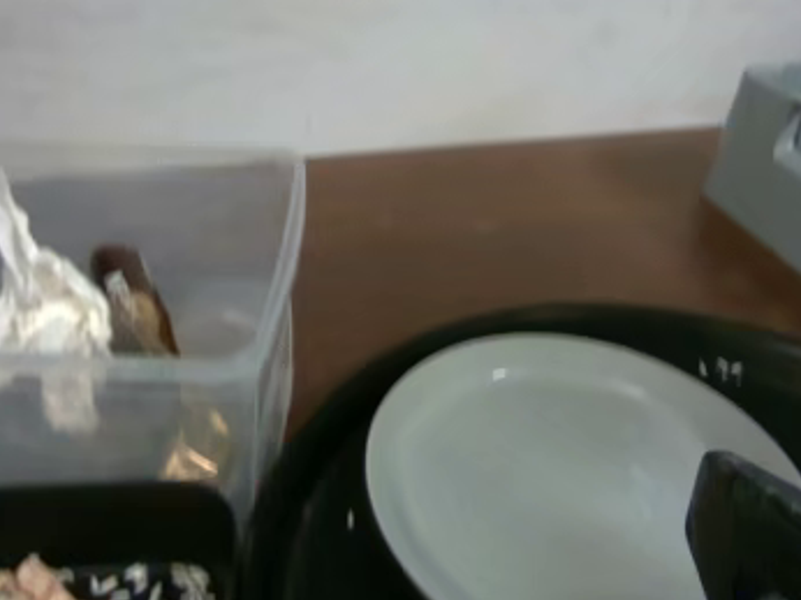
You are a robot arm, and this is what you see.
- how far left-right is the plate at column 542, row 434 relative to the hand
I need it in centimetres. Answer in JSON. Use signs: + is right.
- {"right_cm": 10.4}
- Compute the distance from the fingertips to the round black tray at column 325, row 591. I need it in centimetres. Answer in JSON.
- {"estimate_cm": 22.9}
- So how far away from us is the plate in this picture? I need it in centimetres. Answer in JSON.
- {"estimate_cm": 36.6}
